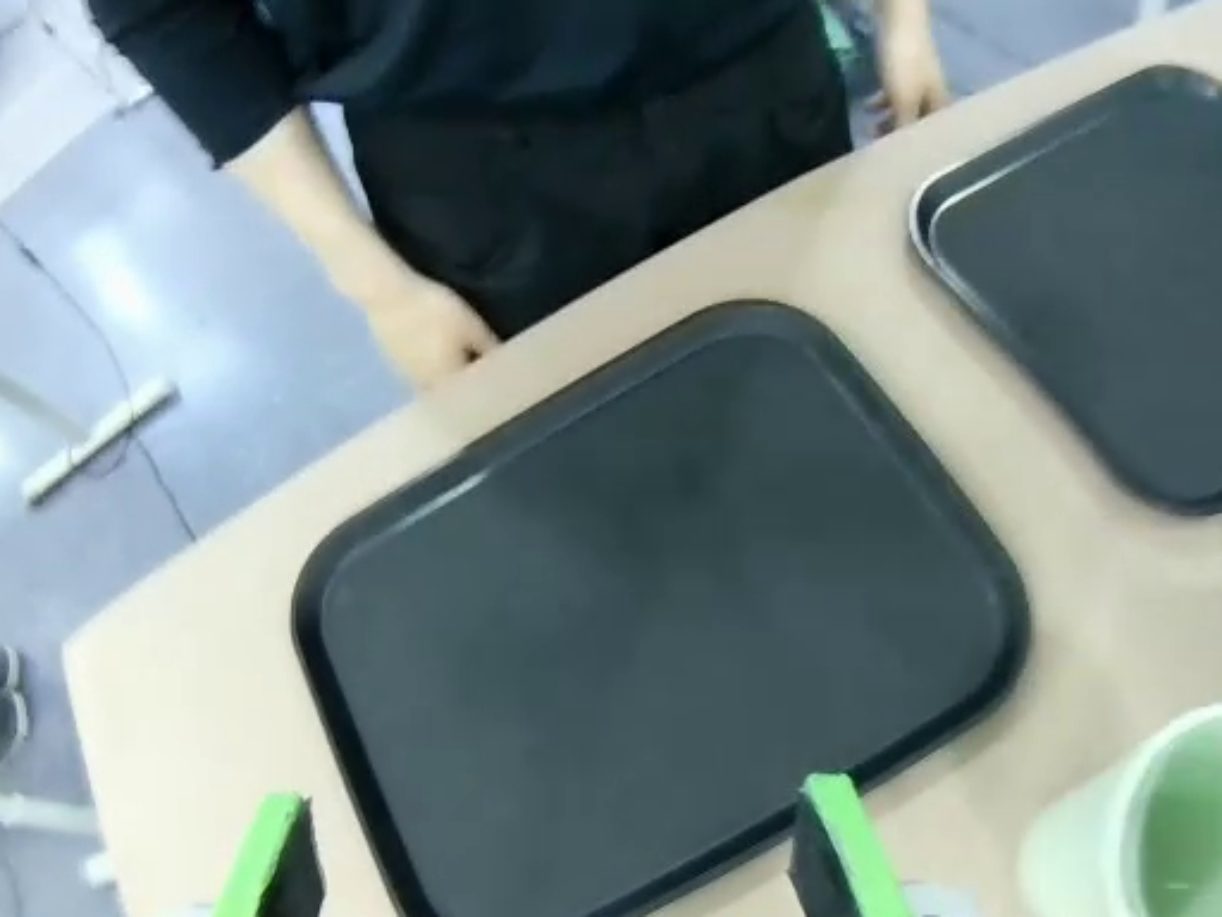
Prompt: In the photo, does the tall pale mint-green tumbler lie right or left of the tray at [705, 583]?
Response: right

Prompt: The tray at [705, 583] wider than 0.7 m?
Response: No.

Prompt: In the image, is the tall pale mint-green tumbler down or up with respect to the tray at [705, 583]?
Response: down

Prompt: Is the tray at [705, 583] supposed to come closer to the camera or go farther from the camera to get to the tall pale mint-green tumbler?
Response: closer

